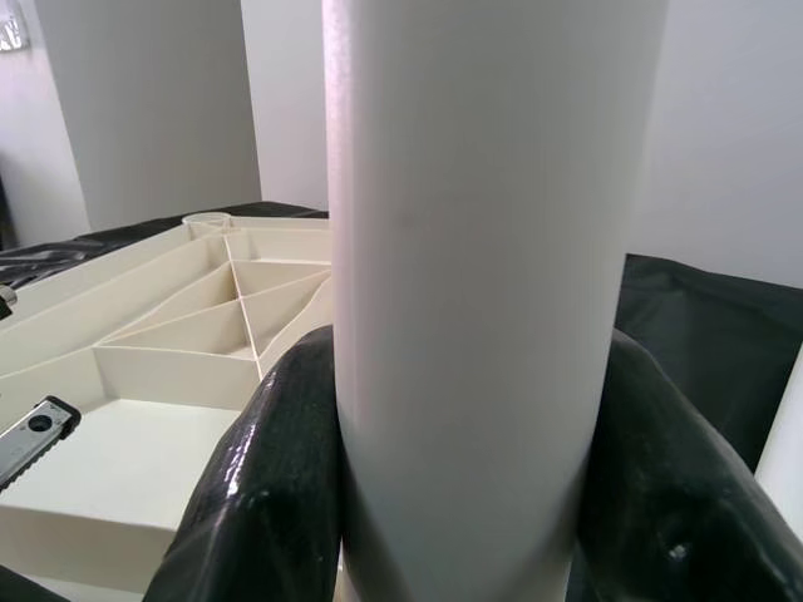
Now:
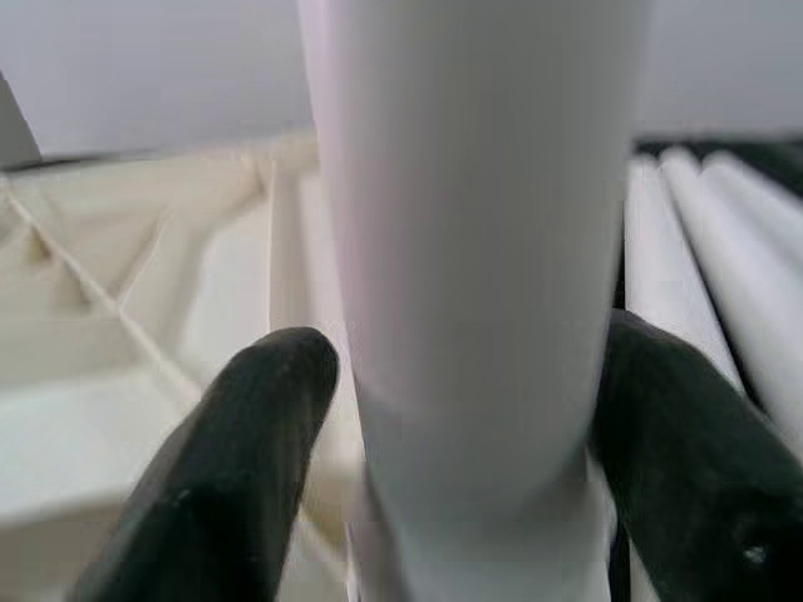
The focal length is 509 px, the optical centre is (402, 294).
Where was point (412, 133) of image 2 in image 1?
[399, 188]
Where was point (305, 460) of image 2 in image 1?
on the gripper
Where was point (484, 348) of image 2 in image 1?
[445, 418]
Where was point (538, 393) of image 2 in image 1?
[502, 483]
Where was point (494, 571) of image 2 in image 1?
out of view
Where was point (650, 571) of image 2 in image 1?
on the gripper
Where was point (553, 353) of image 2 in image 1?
[521, 445]
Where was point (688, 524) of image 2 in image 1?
on the gripper
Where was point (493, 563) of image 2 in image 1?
out of view
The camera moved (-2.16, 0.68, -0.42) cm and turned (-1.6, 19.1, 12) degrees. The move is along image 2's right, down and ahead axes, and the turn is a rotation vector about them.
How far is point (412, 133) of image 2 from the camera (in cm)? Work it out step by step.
Match in image 1: (399, 188)
Lens distortion: small
With the camera's turn undone = (399, 188) rotated by (1.6, -19.1, -12) degrees = (197, 187)
Shift in x = 197 - 412 = -215 px
Pixels from centre = 197 - 402 = -205 px
Depth = (focal length × move right - pixels from centre × move ahead) / shift = (509 × (-2.16) - (-205) × (-0.42)) / (-215) = (-1099.44 - 86.1) / (-215) = -1185.54 / (-215) = 5.5 cm
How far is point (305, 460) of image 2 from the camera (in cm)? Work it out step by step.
Match in image 1: it moves with the camera, so can't triangulate
Depth by eye ≈ 7.8 cm
